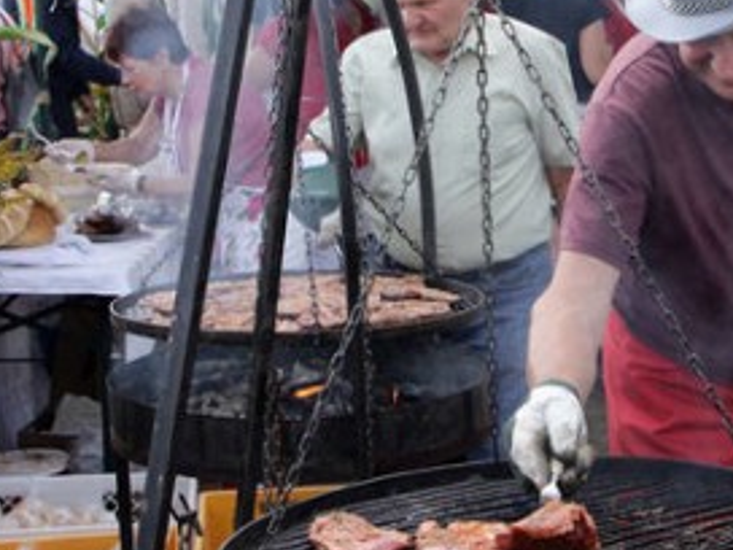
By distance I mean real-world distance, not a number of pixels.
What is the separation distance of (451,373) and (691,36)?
1.55m

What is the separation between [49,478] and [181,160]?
179cm

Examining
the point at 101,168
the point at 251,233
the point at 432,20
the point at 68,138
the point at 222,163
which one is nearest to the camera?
the point at 222,163

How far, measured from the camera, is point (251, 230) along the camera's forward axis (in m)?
5.39

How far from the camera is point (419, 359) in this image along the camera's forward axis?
13.5 ft

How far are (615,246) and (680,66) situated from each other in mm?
427

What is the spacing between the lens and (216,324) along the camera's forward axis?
384 centimetres

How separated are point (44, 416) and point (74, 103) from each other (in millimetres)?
3013

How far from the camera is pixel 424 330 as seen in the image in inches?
137

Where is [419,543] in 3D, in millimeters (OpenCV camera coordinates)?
(90, 453, 2354)

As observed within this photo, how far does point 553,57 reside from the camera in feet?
15.3

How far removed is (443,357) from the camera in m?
4.15

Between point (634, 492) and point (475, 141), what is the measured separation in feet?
6.87

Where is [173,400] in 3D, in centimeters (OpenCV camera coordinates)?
(-27, 18, 197)

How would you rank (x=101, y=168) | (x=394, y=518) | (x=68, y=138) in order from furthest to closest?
(x=68, y=138) → (x=101, y=168) → (x=394, y=518)

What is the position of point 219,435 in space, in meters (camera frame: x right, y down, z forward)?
(-0.34, 0.37, 3.26)

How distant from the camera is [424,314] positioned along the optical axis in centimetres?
370

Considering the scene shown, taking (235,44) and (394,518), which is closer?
(235,44)

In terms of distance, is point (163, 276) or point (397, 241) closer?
point (397, 241)

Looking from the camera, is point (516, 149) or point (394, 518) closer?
point (394, 518)

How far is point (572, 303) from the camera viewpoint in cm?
277

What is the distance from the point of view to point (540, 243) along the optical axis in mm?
4696

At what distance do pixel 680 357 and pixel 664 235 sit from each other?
27cm
